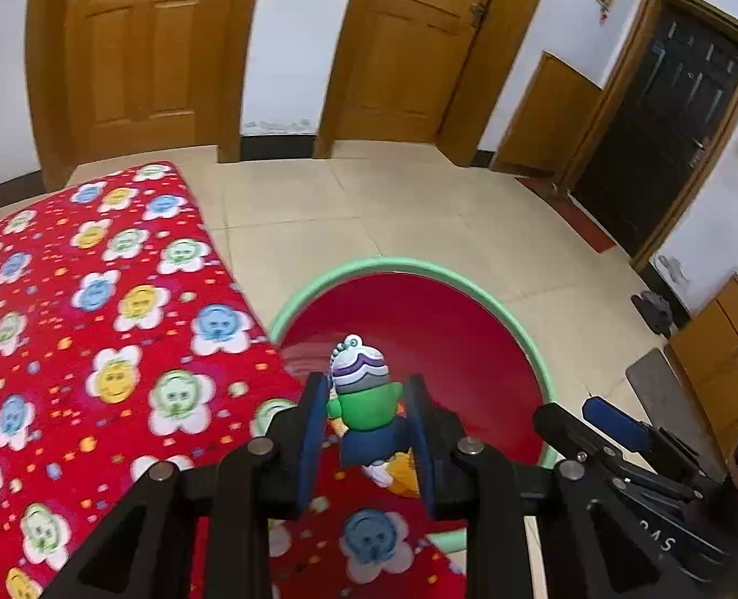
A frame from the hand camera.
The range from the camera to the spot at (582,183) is 207.1 centimetres.
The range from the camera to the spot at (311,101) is 125.7 centimetres.
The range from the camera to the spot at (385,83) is 152.4 centimetres.
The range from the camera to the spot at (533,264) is 138.1 centimetres.
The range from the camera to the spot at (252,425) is 15.6 centimetres.
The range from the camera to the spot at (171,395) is 15.2 centimetres.
